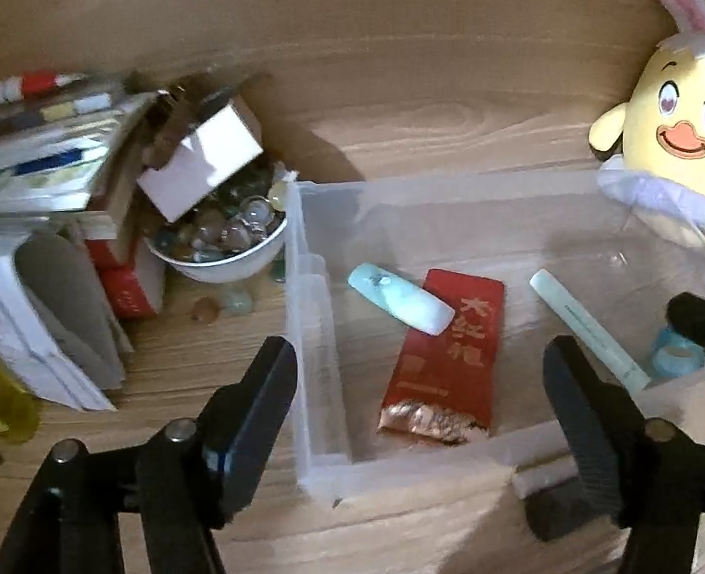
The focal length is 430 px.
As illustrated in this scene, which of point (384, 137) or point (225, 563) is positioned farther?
point (384, 137)

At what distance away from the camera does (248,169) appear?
0.277 m

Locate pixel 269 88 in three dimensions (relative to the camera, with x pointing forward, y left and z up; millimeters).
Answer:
(275, 62, 135)

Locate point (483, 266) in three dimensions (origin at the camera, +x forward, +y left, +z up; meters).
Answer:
(0.298, -0.093, 0.014)

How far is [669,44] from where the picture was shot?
0.237m

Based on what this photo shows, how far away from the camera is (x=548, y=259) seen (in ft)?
0.983

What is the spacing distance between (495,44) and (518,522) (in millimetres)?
320

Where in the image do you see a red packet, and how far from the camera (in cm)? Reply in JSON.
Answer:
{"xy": [453, 355], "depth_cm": 23.9}

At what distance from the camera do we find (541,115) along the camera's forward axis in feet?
1.089

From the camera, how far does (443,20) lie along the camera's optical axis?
0.837 ft

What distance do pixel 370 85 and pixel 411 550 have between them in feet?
0.971

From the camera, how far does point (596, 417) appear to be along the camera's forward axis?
75 mm

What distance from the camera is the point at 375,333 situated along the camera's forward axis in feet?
0.882

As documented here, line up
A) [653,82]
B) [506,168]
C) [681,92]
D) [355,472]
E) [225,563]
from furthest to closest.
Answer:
[506,168] → [653,82] → [681,92] → [225,563] → [355,472]

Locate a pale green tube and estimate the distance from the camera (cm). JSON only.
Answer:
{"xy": [589, 333], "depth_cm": 24.5}

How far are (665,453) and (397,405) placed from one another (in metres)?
0.153

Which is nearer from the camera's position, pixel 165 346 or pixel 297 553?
pixel 297 553

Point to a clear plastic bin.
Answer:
(308, 340)

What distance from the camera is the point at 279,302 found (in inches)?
11.40

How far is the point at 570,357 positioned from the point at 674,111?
281mm
